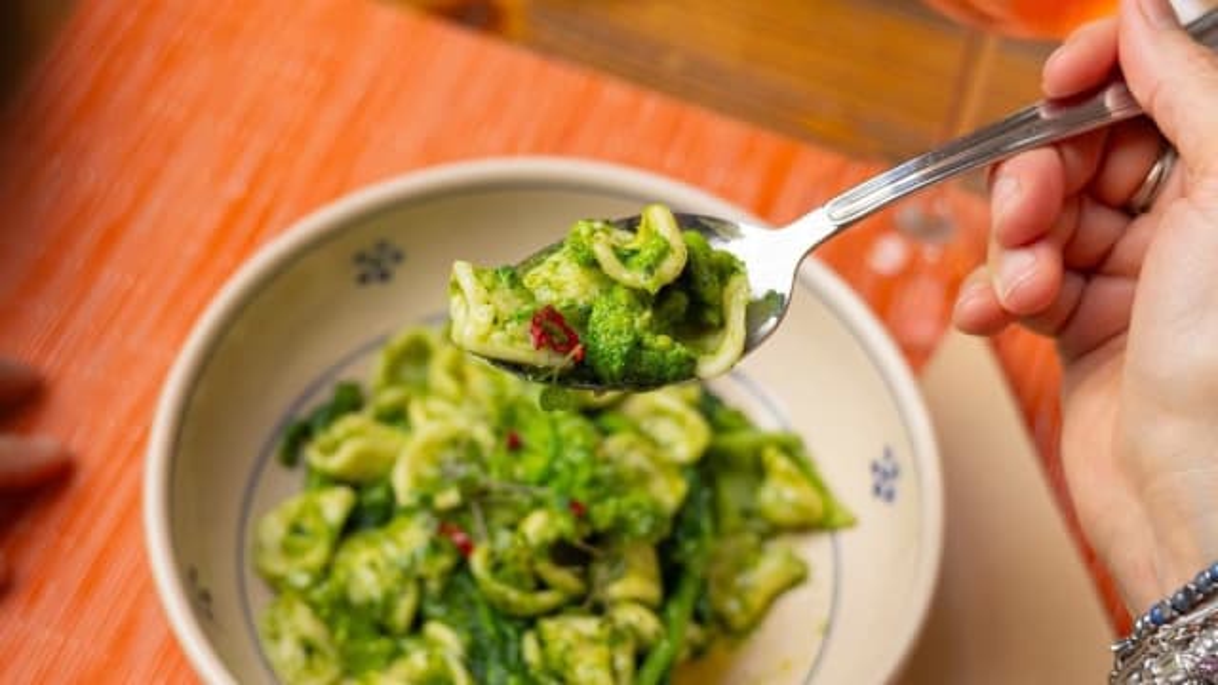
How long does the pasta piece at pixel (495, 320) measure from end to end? 2.7 centimeters
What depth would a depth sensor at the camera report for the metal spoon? 40.7 centimeters
